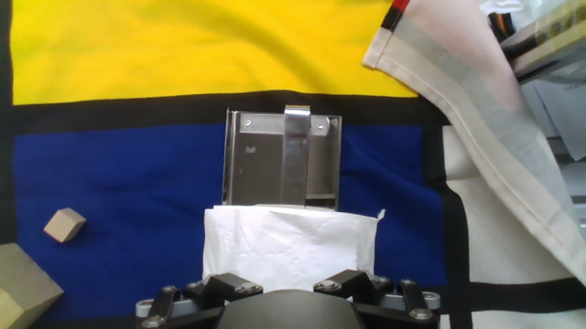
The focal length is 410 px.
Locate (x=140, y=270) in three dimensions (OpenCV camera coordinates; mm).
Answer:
(-132, 94, 354)

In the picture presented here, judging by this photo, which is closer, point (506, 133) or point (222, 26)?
point (506, 133)

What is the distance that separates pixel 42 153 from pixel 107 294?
0.434 feet

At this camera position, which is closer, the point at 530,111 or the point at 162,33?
the point at 530,111

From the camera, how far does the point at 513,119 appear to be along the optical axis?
0.316 metres

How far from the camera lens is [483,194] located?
1.215 ft

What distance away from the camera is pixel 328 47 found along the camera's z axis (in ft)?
1.238

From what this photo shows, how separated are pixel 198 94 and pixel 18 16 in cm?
16.8

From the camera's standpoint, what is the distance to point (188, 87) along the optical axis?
1.204ft

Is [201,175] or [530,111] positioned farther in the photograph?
[201,175]

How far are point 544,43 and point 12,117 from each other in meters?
0.418

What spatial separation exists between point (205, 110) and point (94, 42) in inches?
4.42

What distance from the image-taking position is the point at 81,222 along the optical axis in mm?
345

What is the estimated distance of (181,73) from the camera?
0.367 metres

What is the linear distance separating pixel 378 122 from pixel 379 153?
1.09 inches

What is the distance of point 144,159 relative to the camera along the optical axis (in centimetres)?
36.1

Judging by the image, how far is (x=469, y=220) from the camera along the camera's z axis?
0.369 m

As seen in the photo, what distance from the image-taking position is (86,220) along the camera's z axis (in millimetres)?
354

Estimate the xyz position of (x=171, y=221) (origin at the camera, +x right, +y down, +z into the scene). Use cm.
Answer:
(-10.8, 5.3, 35.9)

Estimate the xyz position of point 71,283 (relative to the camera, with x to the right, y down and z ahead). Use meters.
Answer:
(-0.188, 0.104, 0.349)

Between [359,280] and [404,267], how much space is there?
229 millimetres
